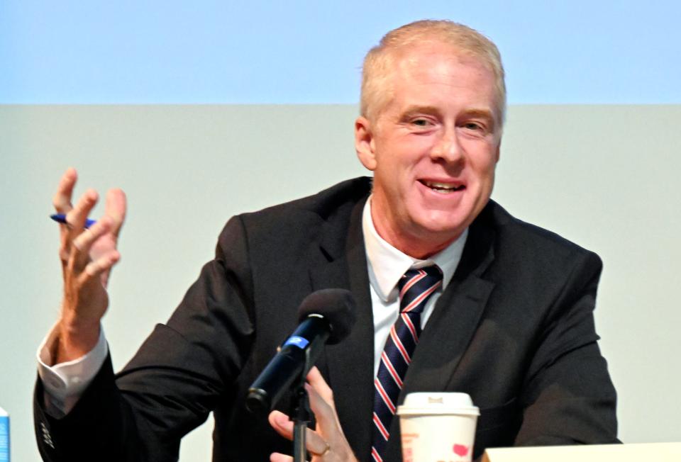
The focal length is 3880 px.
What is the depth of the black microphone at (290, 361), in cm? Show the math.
Edge pixels: (353, 298), (246, 405)
True size parallel to the image plane ~ 15.9 cm
Size in pixels = sqrt((353 - 246)**2 + (405 - 298)**2) = 151 px
Distance = focal length * true size / size in pixels = 3880 * 15.9 / 151 = 408.6 cm
